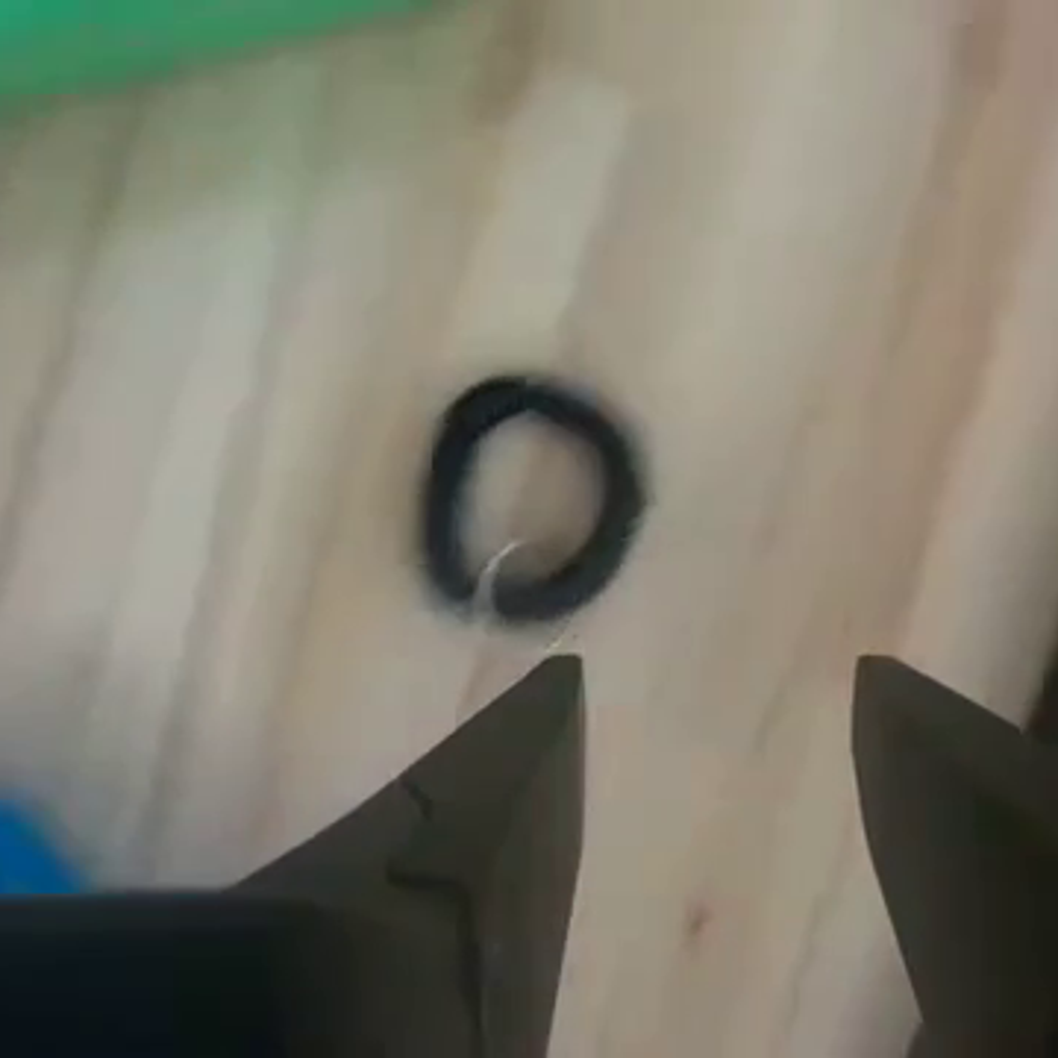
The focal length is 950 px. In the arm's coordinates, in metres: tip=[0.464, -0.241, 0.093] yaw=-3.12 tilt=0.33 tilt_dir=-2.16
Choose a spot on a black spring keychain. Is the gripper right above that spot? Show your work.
Black spring keychain: pixel (530, 601)
Going straight down, the gripper lands at: (602, 582)
Error right in the image ~ -0.015 m
Error up in the image ~ -0.004 m
Image right, in the arm's axes = (cos(yaw), sin(yaw)) = (cos(-3.12), sin(-3.12)) = (-1.000, -0.022)
Image up, in the arm's axes = (-sin(yaw), cos(yaw)) = (0.022, -1.000)
Move = error right * image right + error up * image up = -0.015 * (-1.000, -0.022) + (-0.004) * (0.022, -1.000) = (0.015, 0.004) m
Target = tip + move = (0.464, -0.241) + (0.015, 0.004) = (0.479, -0.237) m
Distance to move = sqrt(0.015**2 + 0.004**2) = 0.016 m
Lined up (within 0.02 m)? 0.016 < 0.02, so yes
